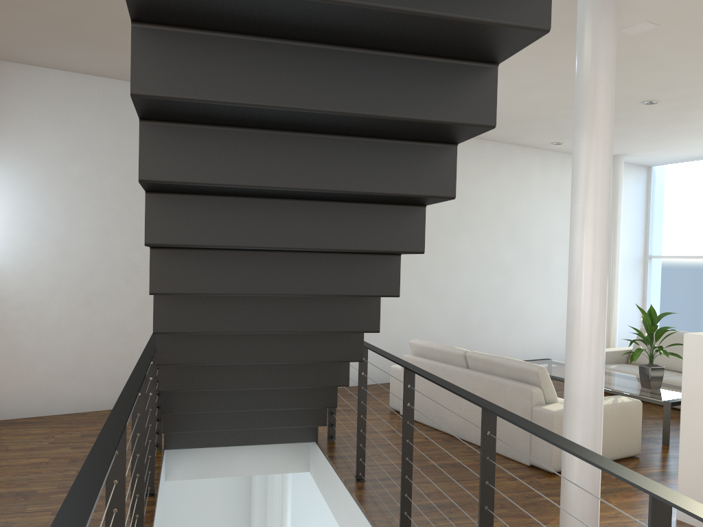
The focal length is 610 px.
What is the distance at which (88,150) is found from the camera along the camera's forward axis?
4.32m

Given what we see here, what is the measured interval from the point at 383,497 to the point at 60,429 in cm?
227

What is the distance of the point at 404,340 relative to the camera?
5.79 metres

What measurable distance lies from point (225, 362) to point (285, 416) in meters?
0.94

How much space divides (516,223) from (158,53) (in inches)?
218

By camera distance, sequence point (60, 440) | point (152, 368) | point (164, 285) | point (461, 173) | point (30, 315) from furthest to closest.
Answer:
1. point (461, 173)
2. point (30, 315)
3. point (60, 440)
4. point (152, 368)
5. point (164, 285)

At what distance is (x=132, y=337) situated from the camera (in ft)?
14.8

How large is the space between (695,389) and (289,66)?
7.50 feet

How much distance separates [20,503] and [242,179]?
205 centimetres

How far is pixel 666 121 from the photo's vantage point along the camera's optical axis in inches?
207

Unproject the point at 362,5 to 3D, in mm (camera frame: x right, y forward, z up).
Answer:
(22, 1269, 572)

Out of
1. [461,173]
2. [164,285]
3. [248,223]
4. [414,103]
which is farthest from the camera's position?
[461,173]

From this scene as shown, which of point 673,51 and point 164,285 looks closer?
point 164,285

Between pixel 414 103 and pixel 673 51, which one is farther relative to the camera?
pixel 673 51

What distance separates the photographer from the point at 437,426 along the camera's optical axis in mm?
4122

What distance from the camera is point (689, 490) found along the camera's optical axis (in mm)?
2700

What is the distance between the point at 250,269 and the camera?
220cm

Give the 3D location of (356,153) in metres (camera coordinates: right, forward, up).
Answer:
(0.02, 1.78, 0.37)

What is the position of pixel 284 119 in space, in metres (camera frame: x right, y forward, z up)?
(-0.17, 1.59, 0.42)

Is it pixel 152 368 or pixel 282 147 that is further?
pixel 152 368

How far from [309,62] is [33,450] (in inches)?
120

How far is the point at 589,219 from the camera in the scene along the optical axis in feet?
7.67

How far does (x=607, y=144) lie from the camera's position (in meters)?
2.33
